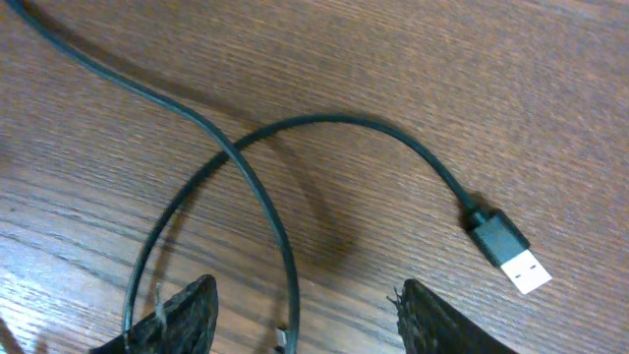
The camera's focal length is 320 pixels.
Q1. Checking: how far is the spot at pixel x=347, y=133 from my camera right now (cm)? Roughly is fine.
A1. It's 13 cm away.

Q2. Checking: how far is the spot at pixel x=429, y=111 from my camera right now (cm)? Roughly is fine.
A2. It's 13 cm away.

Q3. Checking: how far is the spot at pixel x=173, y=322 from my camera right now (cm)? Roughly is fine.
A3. It's 7 cm away.

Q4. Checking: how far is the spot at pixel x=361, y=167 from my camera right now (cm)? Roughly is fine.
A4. It's 13 cm away.

